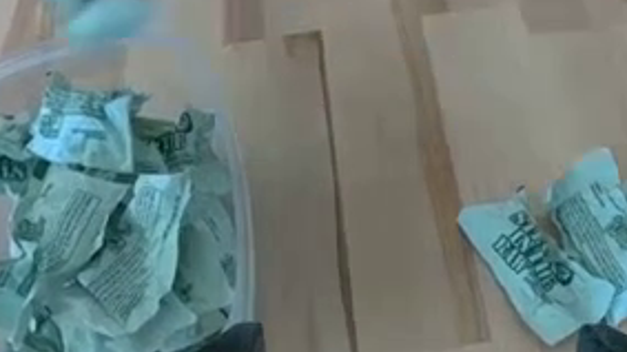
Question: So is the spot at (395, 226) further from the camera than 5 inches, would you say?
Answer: Yes.

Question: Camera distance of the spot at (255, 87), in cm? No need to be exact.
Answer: 30 centimetres.

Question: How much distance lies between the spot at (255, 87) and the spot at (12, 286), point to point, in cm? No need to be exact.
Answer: 14 centimetres.

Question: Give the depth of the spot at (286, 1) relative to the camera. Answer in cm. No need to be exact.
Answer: 33 centimetres.

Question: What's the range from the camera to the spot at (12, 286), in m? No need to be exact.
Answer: 0.20 metres.

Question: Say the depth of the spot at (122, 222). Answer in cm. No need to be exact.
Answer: 21 centimetres.

